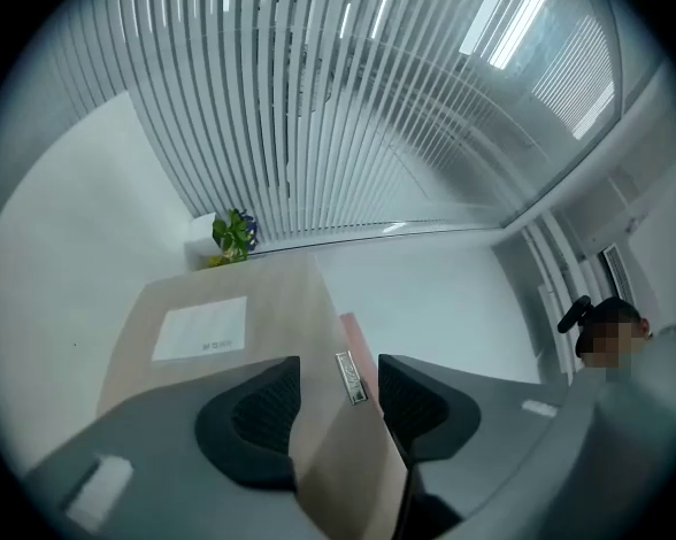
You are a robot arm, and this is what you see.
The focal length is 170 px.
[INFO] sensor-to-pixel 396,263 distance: 969 mm
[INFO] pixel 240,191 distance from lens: 352 mm
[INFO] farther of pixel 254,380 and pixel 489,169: pixel 489,169
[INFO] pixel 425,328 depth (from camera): 850 mm
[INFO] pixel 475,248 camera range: 1190 mm
